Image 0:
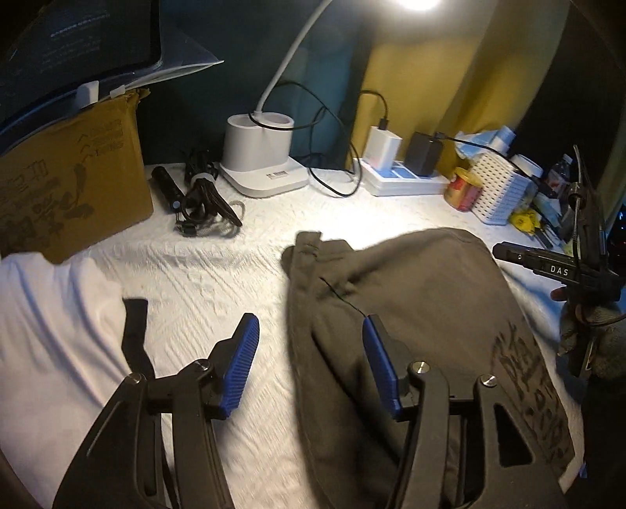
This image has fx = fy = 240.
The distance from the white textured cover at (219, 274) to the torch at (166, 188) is 13.1 cm.
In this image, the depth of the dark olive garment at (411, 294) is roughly 18.3 cm.
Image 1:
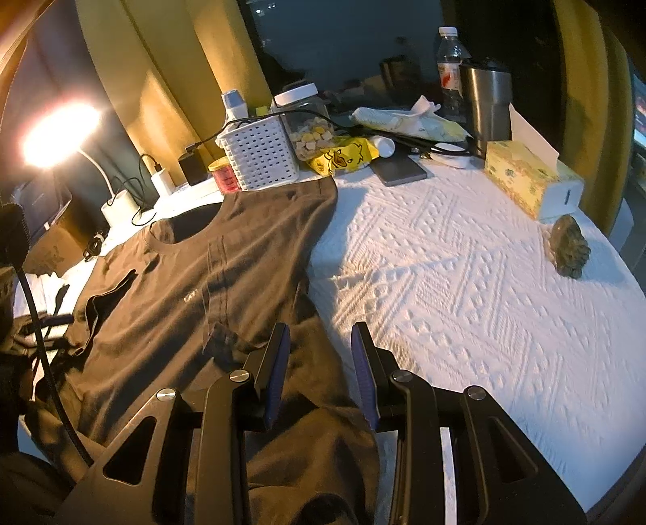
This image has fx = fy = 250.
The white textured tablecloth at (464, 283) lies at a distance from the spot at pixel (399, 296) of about 5.7 cm.
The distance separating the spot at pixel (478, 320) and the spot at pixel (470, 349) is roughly 2.4 cm.
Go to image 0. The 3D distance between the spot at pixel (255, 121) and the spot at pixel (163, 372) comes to 26.5 cm.
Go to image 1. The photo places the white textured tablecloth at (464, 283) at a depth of 17.8 cm.
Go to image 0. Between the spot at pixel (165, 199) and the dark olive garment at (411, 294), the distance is 26.7 cm.
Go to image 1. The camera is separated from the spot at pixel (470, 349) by 14.1 cm.
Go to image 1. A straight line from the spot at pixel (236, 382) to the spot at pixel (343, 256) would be 17.8 cm long.
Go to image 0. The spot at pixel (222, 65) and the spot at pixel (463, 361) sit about 37.2 cm from each other.
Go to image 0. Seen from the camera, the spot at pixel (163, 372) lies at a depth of 12.0 cm.
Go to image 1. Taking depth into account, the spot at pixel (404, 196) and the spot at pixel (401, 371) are 24.6 cm apart.
